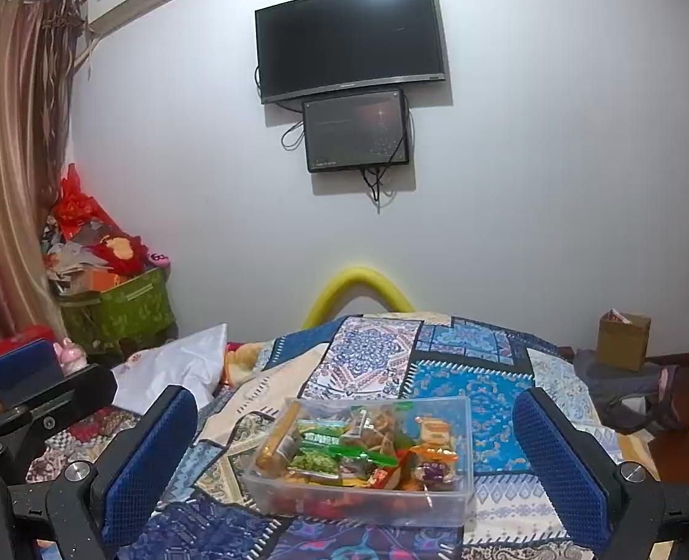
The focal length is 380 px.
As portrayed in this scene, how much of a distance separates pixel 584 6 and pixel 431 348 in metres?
1.511

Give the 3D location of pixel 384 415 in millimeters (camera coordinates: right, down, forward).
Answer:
(45, 154, 411)

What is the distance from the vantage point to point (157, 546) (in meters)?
0.331

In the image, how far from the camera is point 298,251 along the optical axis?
1.601 m

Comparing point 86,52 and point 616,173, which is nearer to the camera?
point 616,173

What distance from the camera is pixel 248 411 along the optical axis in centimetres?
59.1

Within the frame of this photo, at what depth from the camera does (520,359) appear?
64.8cm

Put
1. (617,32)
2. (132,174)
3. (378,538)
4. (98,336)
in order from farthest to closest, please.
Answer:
(132,174) > (98,336) > (617,32) > (378,538)

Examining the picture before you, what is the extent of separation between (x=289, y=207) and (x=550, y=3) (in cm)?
141.1

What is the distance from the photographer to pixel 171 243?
174.4 centimetres

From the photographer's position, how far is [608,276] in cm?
130.7

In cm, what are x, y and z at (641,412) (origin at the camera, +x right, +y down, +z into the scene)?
(106.9, 47.1, 99.0)

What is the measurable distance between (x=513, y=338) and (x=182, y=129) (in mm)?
1617

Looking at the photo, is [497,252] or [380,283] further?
[380,283]

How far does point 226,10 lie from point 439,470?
186.6 cm

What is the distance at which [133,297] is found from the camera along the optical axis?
153.3 cm

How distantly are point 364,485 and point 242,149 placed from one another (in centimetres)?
146.8

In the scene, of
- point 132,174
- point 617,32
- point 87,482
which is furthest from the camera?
point 132,174

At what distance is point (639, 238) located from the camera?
4.004ft

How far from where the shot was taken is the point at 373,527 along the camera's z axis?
1.182ft

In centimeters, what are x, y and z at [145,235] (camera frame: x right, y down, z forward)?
(-103.4, -23.4, 176.8)

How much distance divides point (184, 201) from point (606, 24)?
2047 millimetres
